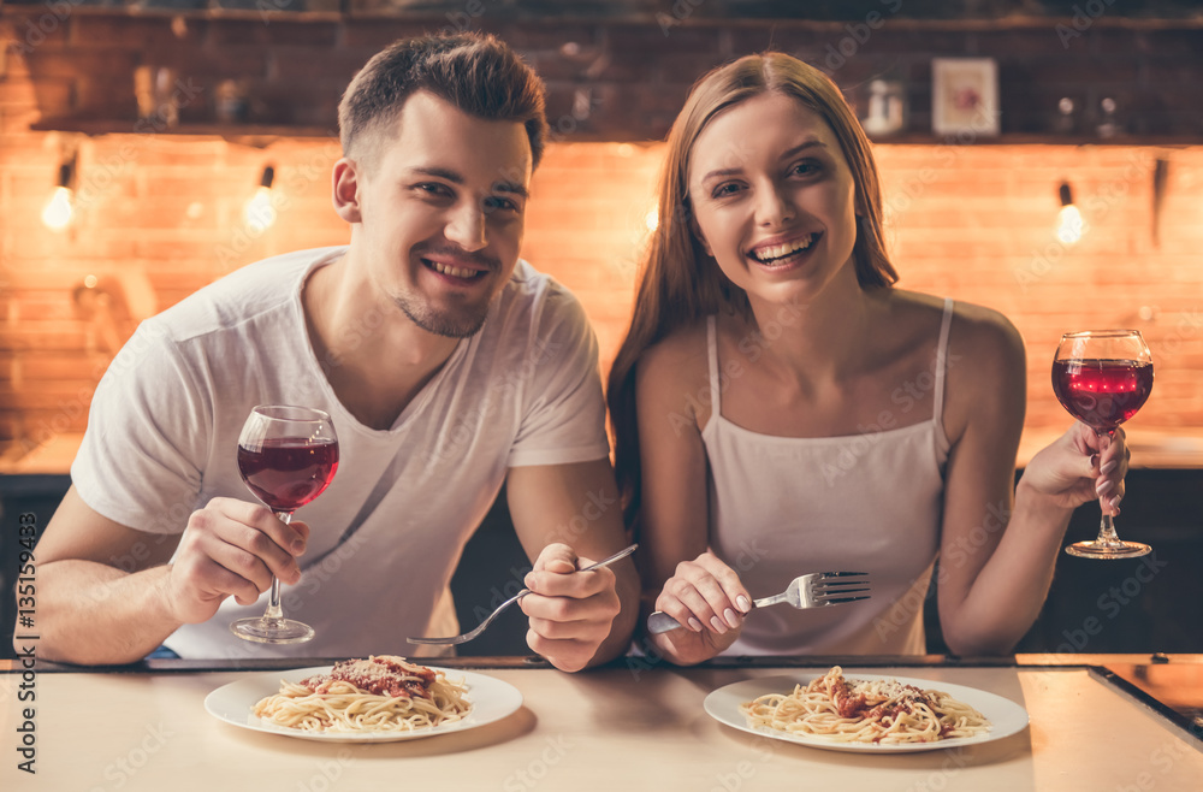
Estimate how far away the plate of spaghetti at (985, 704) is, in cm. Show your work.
Opposite edges: (706, 712), (1027, 712)
Real span ≈ 35.7 cm
Apparent span = 1027 - 706 = 321 px
Focal length ≈ 1050 px
Distance from the camera = focal length × real span / apparent span = 1050 × 35.7 / 321 = 116.8 cm
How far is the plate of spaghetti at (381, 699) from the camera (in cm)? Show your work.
Opposite edges: (204, 701), (521, 701)
Real span ≈ 35.8 cm
Apparent span = 521 - 204 = 317 px
Distance from the camera = focal length × real span / apparent span = 1050 × 35.8 / 317 = 118.6 cm
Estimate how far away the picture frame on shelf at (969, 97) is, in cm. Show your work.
Opposite edges: (965, 58), (965, 136)
Real span ≈ 29.7 cm
Apparent span = 136 - 58 = 78 px
Distance from the camera = focal length × real span / apparent span = 1050 × 29.7 / 78 = 399.8 cm
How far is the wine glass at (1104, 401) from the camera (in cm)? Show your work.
Opposite edges: (1103, 331), (1103, 559)
Real span ≈ 31.4 cm
Apparent span = 559 - 331 = 228 px
Distance from the camera = focal length × real span / apparent span = 1050 × 31.4 / 228 = 144.6 cm
